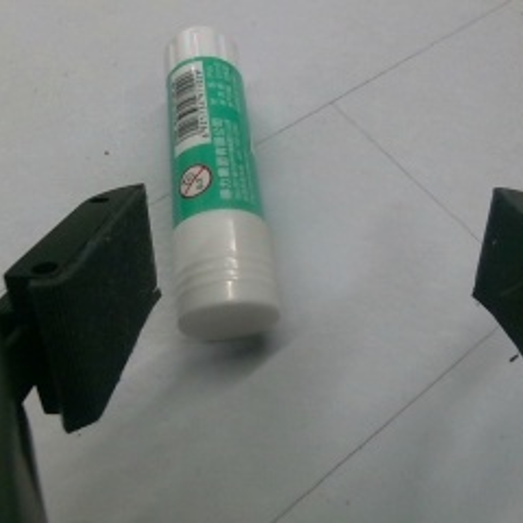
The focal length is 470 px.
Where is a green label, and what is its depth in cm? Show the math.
Location: (210, 127)
Edges: (171, 142), (249, 134)
Span in the image = √((249 - 171)² + (142 - 134)²) = 78 px
True span ≈ 2.2 cm
Distance from the camera = focal length · true span / span in the image = 470 · 2.2 / 78 = 13.3 cm
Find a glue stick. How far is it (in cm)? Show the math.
Location: (223, 245)
Edges: (172, 187), (257, 177)
Span in the image = √((257 - 172)² + (187 - 177)²) = 86 px
True span ≈ 2.2 cm
Distance from the camera = focal length · true span / span in the image = 470 · 2.2 / 86 = 12.0 cm
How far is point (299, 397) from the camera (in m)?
0.12
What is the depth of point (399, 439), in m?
0.12
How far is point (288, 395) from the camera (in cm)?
12.1
